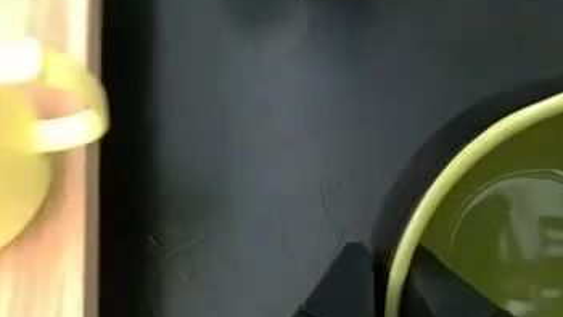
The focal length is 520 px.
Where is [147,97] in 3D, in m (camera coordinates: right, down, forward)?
(-0.072, -0.033, 0.294)

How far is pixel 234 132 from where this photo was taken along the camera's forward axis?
280mm

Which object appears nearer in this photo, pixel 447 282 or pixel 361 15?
pixel 447 282

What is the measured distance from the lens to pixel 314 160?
0.268 metres

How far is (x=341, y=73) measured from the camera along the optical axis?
28.1 centimetres

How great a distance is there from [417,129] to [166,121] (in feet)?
0.437

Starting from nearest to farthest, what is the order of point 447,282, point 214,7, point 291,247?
point 447,282 → point 291,247 → point 214,7

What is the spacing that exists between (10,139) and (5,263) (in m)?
0.067

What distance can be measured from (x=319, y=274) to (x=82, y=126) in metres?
0.123

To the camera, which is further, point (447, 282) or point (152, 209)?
point (152, 209)

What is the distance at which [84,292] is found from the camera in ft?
0.738

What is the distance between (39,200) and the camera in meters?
0.229

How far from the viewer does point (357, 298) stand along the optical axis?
77 millimetres

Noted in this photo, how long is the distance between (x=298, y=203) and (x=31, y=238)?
4.71 inches

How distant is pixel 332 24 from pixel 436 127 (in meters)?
0.083

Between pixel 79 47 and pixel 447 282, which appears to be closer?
pixel 447 282

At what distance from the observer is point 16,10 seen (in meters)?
0.274

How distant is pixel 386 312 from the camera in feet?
0.285

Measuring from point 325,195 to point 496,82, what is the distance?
0.107 meters

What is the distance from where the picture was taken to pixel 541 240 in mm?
140

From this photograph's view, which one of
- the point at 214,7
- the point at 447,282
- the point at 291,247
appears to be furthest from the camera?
the point at 214,7

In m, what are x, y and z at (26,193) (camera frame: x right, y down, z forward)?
(-0.101, 0.014, 0.218)

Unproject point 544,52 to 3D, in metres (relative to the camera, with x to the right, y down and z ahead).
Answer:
(0.139, -0.057, 0.265)
